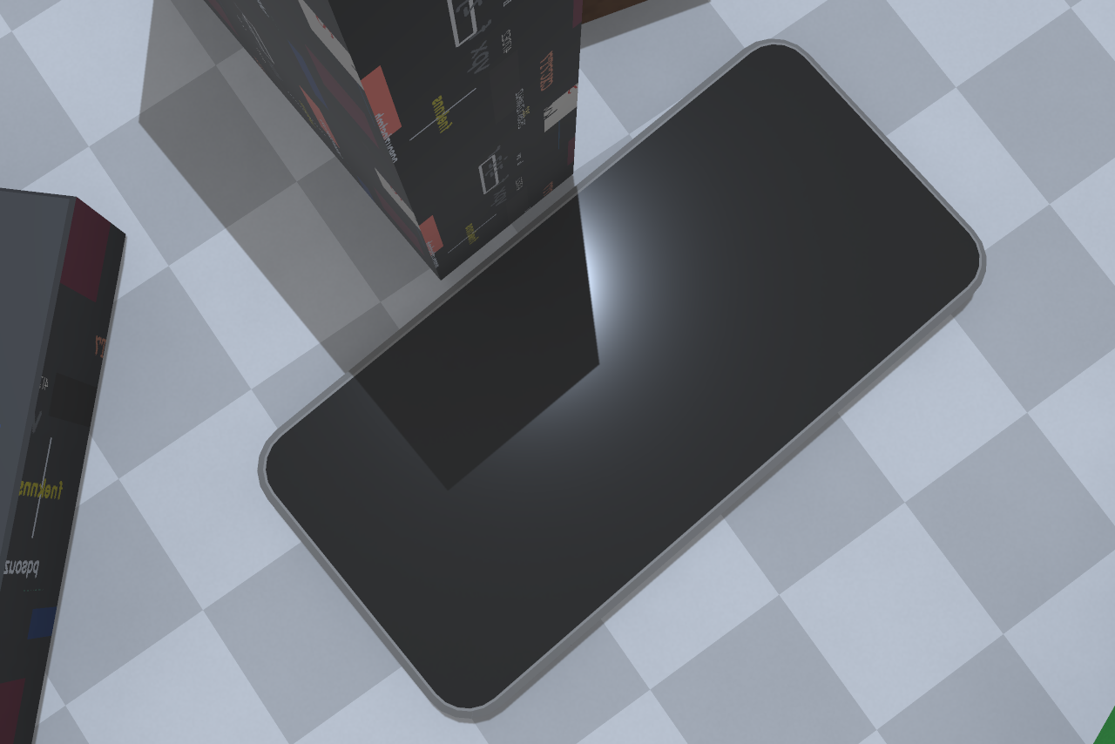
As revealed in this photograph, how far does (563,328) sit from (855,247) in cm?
6.0

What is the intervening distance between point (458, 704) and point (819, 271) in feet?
0.356

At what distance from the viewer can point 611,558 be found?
217 mm

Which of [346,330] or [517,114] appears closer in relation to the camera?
[517,114]

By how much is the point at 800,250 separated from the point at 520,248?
0.182 feet

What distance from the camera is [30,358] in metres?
0.204

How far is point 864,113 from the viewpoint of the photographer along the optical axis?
233 mm

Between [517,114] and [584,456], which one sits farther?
[584,456]

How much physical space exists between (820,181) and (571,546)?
88 mm

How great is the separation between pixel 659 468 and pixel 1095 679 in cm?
9.4

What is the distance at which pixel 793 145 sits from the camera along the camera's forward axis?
0.230 meters

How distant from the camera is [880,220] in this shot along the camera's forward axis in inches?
8.96

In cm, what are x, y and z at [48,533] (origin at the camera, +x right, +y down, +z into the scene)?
(-9.6, 3.0, 21.5)

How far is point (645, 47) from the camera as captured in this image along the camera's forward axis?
0.794 feet

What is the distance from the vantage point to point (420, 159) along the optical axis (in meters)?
0.170

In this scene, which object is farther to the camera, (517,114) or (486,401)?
(486,401)

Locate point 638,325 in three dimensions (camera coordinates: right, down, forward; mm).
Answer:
(16, -9, 224)

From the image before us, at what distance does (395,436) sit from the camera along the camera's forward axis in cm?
22.0

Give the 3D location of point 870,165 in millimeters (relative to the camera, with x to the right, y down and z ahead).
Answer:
(63, -41, 229)

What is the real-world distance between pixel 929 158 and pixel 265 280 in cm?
14.0

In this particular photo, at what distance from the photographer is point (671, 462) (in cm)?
22.0
